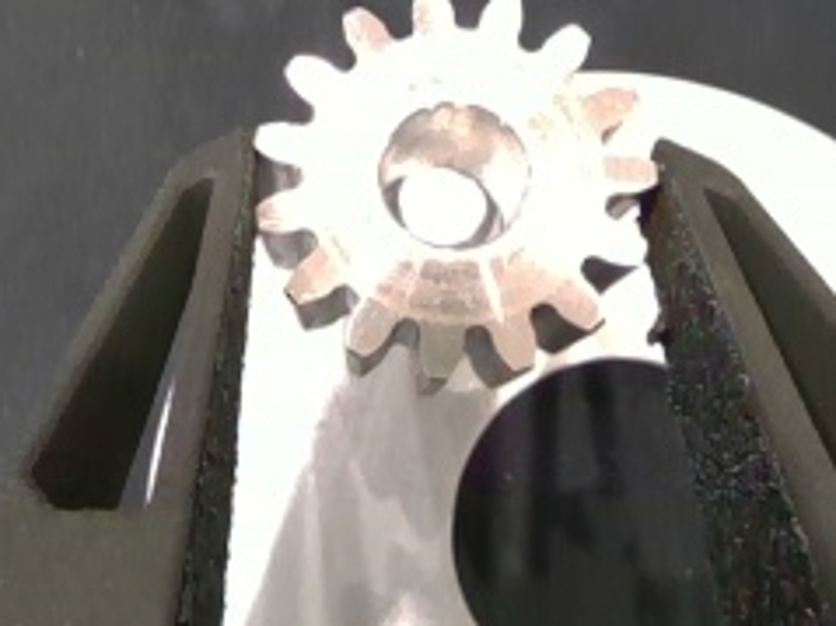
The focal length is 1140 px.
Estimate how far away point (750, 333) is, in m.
0.094
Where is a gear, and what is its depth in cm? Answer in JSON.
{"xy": [459, 190], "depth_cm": 12.2}
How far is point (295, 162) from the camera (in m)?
0.114
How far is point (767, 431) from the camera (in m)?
0.086
